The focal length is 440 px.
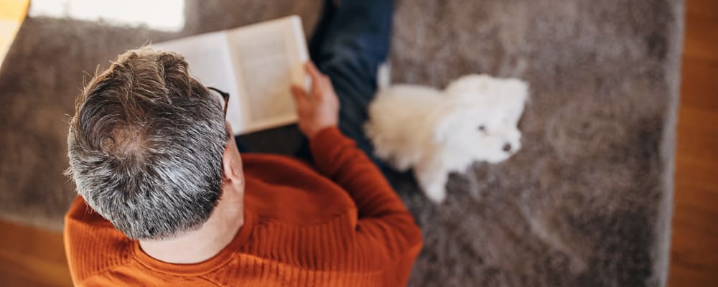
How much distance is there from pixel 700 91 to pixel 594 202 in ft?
1.44

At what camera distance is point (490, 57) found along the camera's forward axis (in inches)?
48.8

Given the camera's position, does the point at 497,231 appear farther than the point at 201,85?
Yes

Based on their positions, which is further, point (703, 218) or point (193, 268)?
point (703, 218)

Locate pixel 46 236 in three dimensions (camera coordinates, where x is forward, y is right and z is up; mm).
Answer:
(1195, -850, -253)

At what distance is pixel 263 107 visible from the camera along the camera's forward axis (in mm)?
1078

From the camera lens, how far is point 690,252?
44.1 inches

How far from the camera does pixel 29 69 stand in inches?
49.4

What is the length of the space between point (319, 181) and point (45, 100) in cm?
94

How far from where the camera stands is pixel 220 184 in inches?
21.5

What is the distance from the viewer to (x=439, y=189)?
1115 millimetres

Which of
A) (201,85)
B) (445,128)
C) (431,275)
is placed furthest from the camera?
(431,275)

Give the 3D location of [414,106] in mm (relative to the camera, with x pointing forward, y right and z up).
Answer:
(1080, 137, 91)

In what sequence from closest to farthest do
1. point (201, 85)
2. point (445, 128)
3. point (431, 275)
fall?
1. point (201, 85)
2. point (445, 128)
3. point (431, 275)

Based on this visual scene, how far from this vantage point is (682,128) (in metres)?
1.18

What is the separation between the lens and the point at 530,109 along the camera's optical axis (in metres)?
1.20

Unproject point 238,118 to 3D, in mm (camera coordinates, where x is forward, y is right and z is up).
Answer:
(1057, -289, 61)

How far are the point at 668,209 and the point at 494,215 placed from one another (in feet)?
1.44

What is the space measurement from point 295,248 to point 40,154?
0.97m

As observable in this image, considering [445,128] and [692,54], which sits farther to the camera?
[692,54]

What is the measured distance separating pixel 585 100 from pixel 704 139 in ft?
1.05

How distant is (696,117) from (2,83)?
191cm

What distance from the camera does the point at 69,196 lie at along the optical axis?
1194 mm
